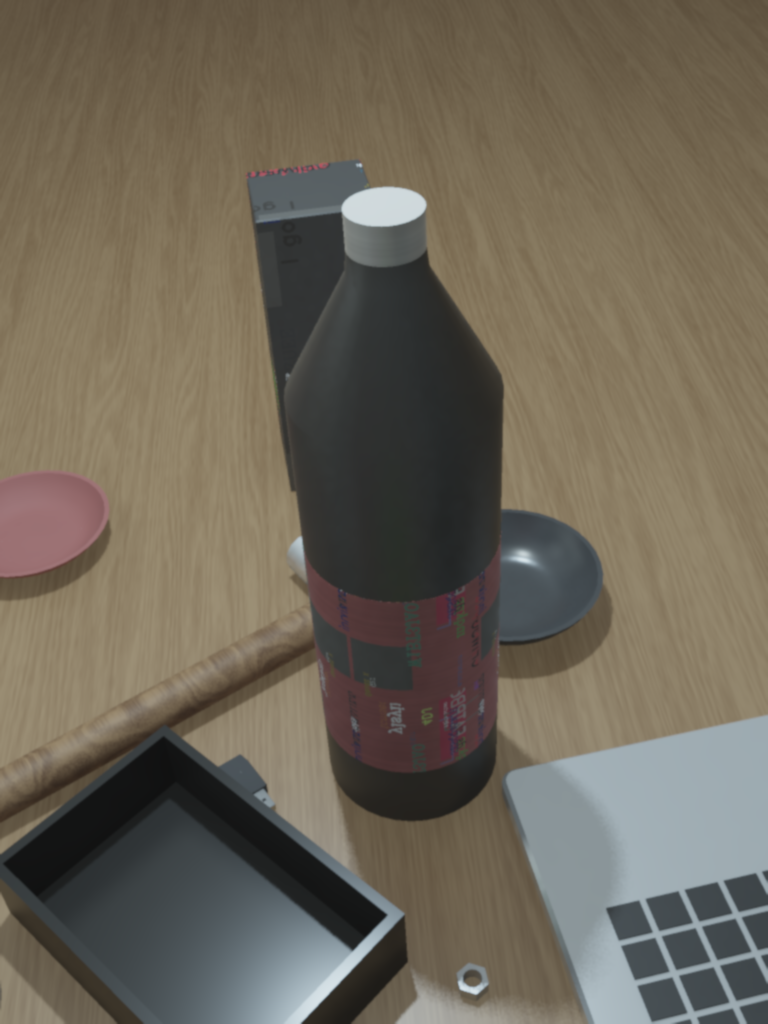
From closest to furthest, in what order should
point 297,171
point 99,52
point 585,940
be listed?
point 585,940 < point 297,171 < point 99,52

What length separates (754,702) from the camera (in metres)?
0.640

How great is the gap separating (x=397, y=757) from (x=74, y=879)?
16.9 cm

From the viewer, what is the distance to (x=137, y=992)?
0.530 metres

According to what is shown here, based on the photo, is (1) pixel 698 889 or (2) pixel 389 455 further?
(1) pixel 698 889

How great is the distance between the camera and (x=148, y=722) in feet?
2.050

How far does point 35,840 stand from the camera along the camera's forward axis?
550 millimetres

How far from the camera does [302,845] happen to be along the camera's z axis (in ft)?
1.768

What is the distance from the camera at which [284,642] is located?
661mm

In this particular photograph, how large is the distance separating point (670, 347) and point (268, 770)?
0.473 m

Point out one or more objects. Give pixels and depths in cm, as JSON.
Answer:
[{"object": "hammer", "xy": [157, 707], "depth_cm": 62.8}, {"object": "bottle", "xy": [400, 520], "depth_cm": 46.3}]

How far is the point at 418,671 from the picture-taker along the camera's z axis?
0.521m

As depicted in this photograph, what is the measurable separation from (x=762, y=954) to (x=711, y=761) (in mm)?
104

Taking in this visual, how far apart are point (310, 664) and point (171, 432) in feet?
0.827

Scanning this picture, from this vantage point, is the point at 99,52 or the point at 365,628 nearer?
the point at 365,628

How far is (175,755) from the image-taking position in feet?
1.949

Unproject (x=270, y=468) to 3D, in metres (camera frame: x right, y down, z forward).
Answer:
(-0.078, -0.030, 0.815)

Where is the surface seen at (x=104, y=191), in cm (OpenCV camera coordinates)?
(-27.2, -31.2, 115.6)
